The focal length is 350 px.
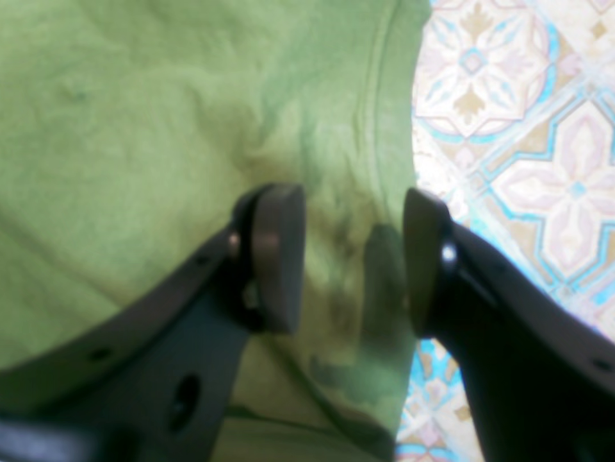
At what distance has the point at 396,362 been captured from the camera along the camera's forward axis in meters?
0.174

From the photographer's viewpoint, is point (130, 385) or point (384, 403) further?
point (384, 403)

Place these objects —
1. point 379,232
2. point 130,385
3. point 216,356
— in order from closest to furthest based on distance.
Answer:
point 130,385 < point 216,356 < point 379,232

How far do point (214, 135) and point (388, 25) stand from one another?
0.348ft

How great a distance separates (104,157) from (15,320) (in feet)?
0.325

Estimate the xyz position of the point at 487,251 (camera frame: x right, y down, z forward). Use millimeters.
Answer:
(44, 5, 81)

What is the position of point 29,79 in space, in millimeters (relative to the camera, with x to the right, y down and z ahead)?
(-142, -78, 198)

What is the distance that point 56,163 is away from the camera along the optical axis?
0.192 metres

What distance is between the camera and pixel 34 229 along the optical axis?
19.3 centimetres

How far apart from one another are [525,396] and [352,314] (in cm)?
11.5

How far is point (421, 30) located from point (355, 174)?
0.095 m

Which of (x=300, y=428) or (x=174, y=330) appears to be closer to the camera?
(x=174, y=330)

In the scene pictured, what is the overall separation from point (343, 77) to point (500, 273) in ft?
0.436

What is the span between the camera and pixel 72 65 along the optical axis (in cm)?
19.4

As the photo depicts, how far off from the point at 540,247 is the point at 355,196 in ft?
0.348

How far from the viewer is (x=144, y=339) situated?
64 mm

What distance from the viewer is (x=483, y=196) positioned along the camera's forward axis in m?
0.184

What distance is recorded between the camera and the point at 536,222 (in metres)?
0.177

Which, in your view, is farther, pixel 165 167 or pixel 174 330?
pixel 165 167

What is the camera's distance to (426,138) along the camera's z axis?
7.43 inches

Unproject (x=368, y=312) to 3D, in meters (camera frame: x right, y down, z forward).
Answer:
(0.031, 0.041, 0.173)

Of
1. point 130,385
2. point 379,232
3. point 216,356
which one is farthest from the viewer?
point 379,232

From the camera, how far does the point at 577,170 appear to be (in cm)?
17.2
